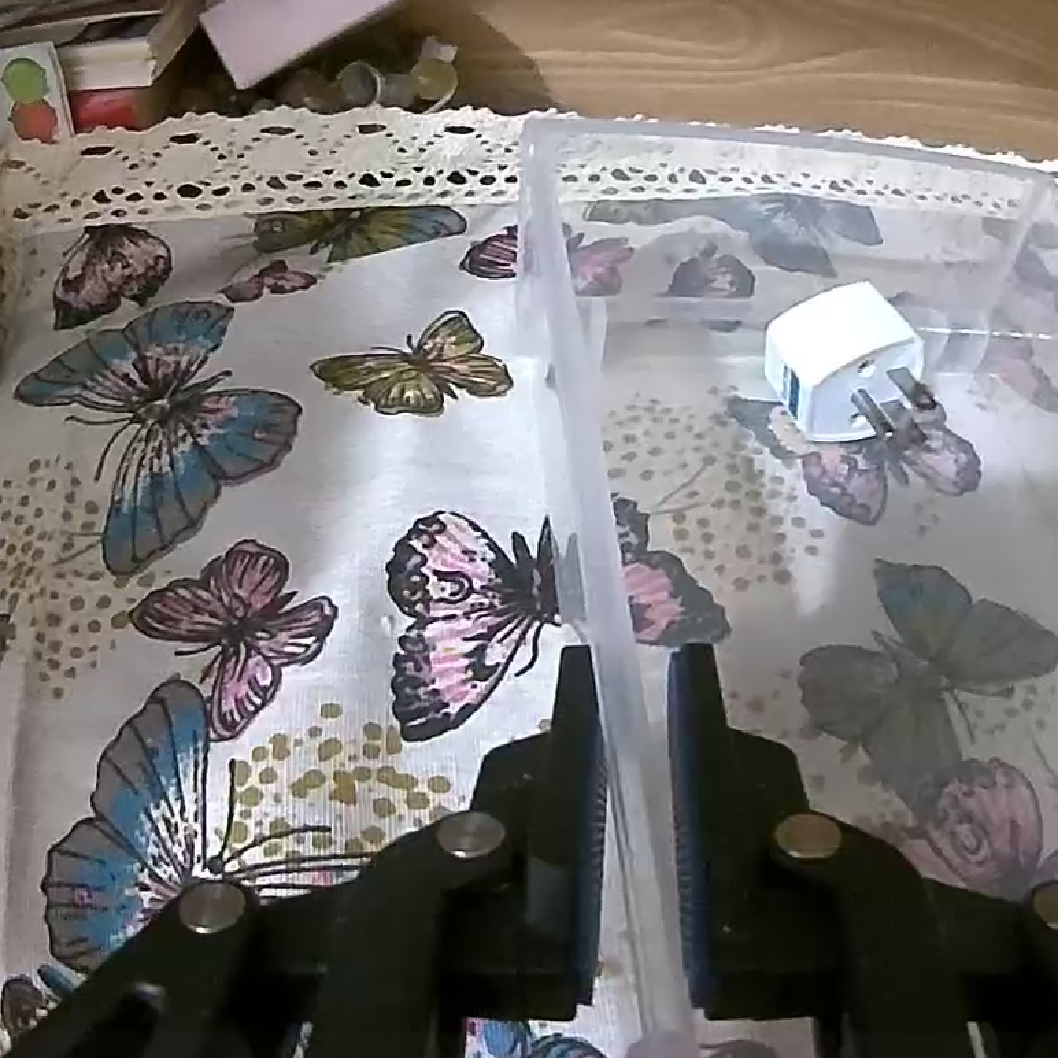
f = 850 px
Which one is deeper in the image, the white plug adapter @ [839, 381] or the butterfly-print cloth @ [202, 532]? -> The white plug adapter.
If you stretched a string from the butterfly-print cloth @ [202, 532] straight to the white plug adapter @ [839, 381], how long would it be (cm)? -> ~17.3 cm.
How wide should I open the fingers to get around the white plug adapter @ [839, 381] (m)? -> ~0.042 m.
